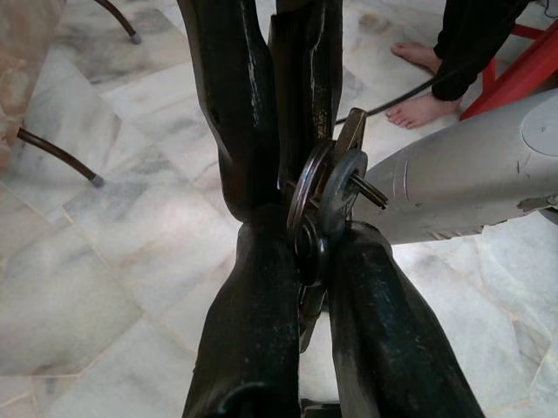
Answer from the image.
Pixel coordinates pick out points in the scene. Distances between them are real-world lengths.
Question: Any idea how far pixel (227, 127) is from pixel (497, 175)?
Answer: 21.9 centimeters.

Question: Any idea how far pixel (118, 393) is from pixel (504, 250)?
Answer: 95.6 centimeters.

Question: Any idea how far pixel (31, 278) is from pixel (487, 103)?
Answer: 127.4 centimeters.

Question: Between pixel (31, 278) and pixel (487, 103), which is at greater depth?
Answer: Pixel (487, 103).

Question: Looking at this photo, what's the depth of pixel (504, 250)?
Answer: 89.3 centimeters.

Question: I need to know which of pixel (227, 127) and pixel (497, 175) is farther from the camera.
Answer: Pixel (497, 175).

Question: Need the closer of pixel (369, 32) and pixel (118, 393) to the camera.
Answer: Pixel (118, 393).

